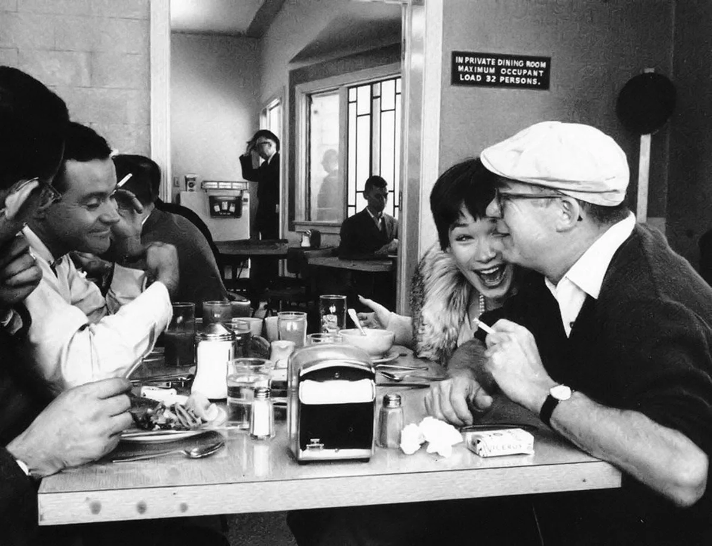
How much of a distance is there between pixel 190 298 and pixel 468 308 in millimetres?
1439

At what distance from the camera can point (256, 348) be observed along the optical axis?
2.23m

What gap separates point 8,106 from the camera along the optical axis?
1.32m

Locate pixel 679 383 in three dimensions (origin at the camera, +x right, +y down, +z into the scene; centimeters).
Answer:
(55, 19, 129)

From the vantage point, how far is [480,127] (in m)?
4.71

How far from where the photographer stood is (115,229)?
293cm

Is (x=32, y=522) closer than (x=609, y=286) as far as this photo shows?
Yes

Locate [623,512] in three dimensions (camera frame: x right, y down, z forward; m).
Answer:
(0.52, 0.46, 1.48)

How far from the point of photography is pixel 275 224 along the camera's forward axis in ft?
33.6

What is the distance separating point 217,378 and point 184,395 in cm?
9

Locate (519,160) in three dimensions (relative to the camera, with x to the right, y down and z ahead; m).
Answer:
(0.35, -0.24, 1.62)

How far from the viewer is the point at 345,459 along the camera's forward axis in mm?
1315

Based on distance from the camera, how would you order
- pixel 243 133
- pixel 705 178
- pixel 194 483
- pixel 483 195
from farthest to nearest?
pixel 243 133 > pixel 705 178 > pixel 483 195 > pixel 194 483

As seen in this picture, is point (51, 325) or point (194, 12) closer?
point (51, 325)

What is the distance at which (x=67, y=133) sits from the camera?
6.31 feet

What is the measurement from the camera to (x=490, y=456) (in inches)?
53.5

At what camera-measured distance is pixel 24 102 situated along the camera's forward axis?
1.36 metres

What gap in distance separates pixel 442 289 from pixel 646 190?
2995 mm

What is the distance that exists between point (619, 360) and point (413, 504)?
617mm

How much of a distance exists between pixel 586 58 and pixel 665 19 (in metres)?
0.63

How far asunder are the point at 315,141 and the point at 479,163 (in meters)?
7.36

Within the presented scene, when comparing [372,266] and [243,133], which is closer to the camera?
[372,266]

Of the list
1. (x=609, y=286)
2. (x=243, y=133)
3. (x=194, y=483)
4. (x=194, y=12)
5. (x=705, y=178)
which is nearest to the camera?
(x=194, y=483)
